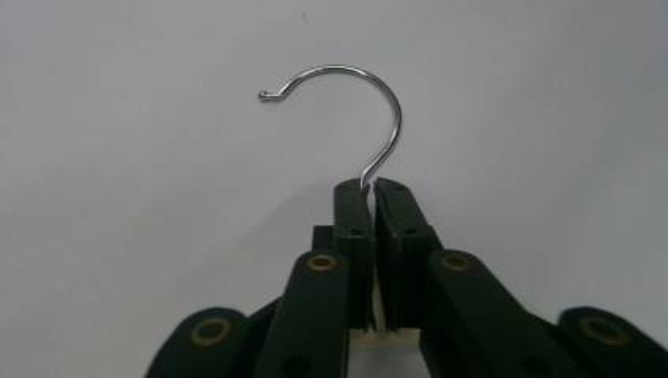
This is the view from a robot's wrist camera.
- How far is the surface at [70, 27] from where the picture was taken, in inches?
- 5.6 inches.
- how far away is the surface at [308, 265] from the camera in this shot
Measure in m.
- 0.067 meters.
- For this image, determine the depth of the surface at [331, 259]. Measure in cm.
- 6.9 centimeters.
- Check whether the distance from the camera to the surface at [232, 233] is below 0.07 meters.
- No.
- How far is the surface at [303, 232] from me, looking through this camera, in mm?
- 110 millimeters.
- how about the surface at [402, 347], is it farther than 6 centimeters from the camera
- Yes.
